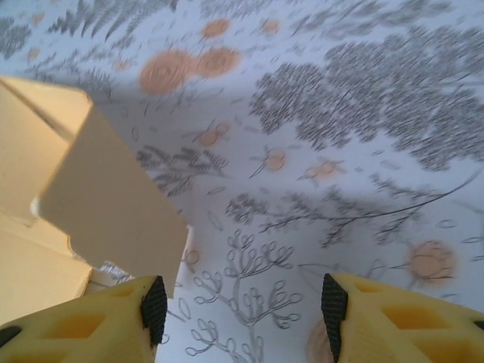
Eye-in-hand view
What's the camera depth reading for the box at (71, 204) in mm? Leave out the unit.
90
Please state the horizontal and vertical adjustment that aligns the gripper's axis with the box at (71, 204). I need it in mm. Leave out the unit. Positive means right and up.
(-50, 24)
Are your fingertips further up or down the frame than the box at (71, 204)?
down
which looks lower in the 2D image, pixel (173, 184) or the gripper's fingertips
the gripper's fingertips
